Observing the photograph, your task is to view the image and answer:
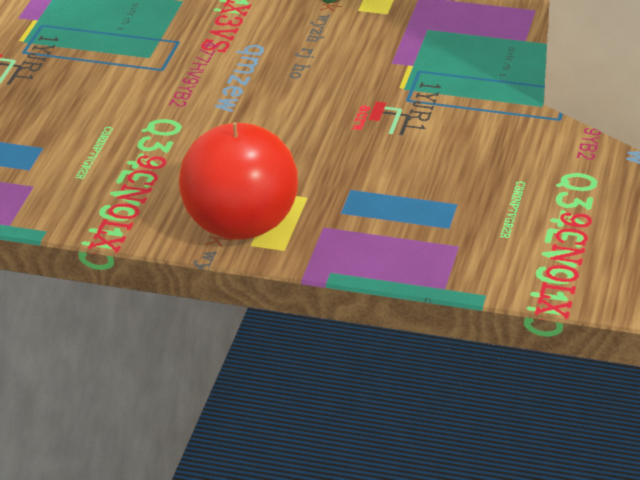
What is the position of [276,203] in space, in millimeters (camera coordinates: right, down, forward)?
(-28, -23, 1223)

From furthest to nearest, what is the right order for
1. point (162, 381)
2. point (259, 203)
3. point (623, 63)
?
point (162, 381)
point (623, 63)
point (259, 203)

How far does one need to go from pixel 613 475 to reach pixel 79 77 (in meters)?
1.070

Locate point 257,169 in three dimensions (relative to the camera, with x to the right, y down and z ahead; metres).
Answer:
(-0.039, -0.044, 1.213)

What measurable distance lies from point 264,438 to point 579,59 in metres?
1.093

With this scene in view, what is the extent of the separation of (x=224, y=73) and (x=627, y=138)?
0.298 m

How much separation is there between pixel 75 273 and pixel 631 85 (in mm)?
393

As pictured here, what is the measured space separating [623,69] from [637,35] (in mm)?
32

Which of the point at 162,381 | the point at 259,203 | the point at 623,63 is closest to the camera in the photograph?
the point at 259,203

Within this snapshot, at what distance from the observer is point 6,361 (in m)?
1.701

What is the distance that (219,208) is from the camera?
121.6 centimetres

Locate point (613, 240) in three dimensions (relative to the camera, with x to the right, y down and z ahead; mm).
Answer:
(190, 0, 1246)

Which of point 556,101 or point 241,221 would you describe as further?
point 556,101

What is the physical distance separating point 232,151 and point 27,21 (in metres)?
0.327

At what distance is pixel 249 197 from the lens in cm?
121.2

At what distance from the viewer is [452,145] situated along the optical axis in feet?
4.372

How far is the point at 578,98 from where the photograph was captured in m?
1.341

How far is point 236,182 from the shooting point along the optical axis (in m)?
1.210

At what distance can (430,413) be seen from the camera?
2349mm

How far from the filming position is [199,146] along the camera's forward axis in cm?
122.9

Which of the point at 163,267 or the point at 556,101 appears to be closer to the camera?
the point at 163,267

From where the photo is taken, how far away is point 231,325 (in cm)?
244.5
